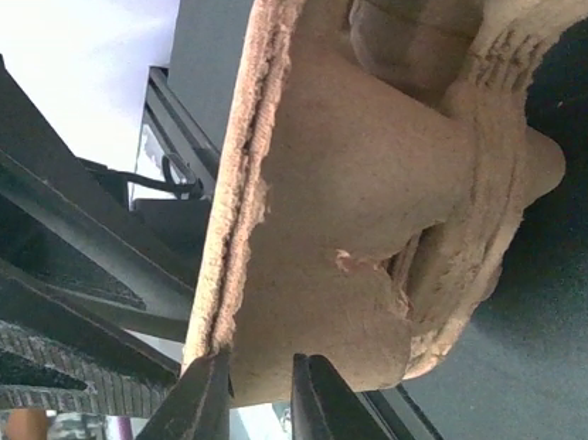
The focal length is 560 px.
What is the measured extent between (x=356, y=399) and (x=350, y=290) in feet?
0.130

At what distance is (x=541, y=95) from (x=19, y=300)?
0.156m

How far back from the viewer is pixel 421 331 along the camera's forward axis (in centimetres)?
14.4

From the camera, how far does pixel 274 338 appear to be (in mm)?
105

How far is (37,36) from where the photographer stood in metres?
0.548

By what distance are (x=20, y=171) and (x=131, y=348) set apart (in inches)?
1.54

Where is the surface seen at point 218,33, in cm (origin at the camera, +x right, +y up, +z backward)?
(-5.9, 14.7, -42.4)

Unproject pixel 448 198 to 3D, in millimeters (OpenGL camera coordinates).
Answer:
(32, 5, -121)

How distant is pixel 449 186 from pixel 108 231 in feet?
0.230

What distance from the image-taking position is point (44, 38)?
0.552 meters

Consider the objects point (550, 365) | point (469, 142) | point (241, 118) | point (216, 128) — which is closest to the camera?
point (241, 118)

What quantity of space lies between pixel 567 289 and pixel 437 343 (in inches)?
1.86

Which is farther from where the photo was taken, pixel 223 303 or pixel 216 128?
pixel 216 128

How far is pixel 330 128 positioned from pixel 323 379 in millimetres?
44

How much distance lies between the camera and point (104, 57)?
23.08 inches

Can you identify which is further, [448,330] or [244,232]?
[448,330]

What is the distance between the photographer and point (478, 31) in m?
0.126

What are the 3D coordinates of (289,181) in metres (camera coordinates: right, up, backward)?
(-0.001, 0.007, -0.098)

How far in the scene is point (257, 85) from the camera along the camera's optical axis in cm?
8.7

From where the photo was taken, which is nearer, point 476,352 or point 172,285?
point 172,285

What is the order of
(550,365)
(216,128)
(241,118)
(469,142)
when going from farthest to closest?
(216,128)
(550,365)
(469,142)
(241,118)

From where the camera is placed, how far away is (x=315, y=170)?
101 mm

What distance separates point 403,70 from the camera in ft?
0.442
